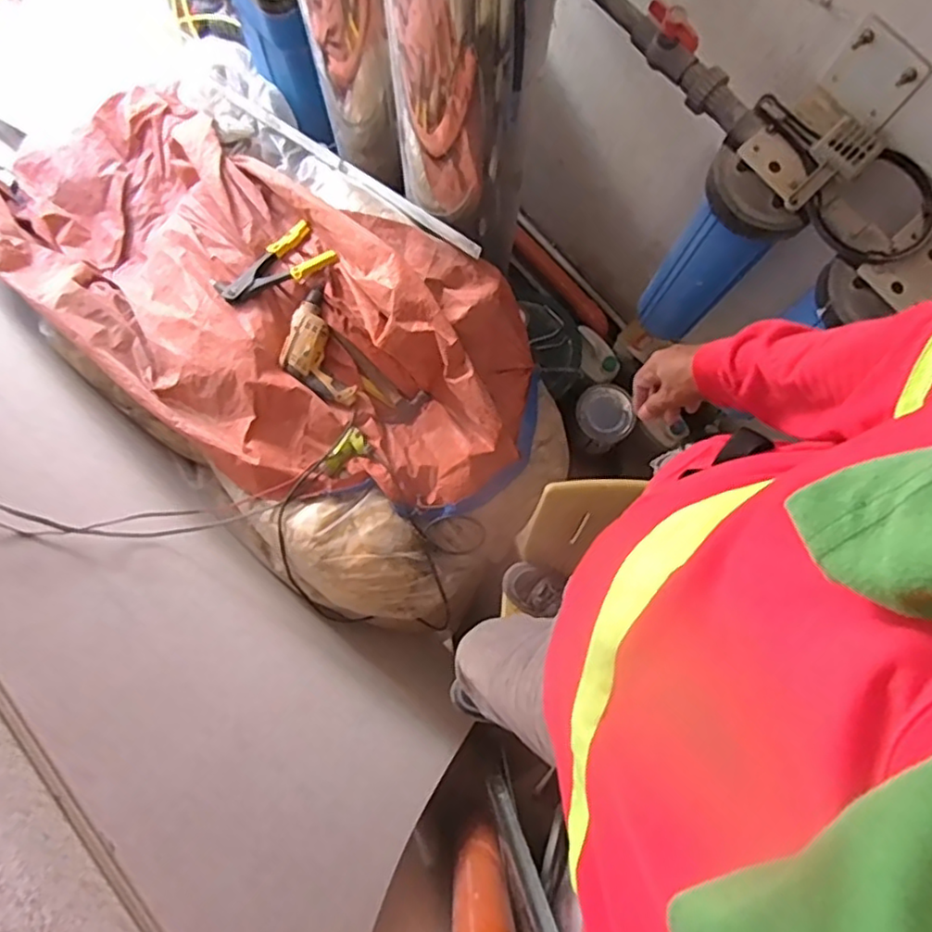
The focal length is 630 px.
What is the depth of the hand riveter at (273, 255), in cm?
141.0
